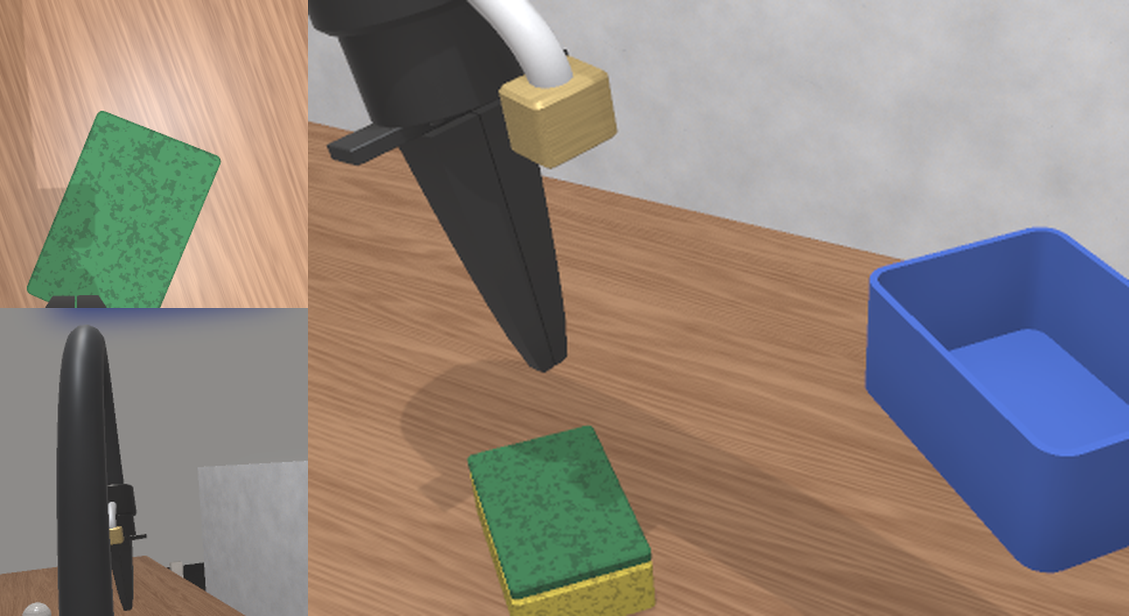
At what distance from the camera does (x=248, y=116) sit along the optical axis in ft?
0.666

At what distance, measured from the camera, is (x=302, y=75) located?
8.12 inches

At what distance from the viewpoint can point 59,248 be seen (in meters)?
0.160

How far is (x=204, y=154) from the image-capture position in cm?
16.8

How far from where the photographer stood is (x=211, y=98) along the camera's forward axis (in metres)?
0.201

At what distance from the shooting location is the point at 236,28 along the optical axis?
203mm

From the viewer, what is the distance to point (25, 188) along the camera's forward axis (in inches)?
7.47

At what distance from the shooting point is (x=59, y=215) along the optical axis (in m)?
0.160

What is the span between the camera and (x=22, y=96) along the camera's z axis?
0.190 meters
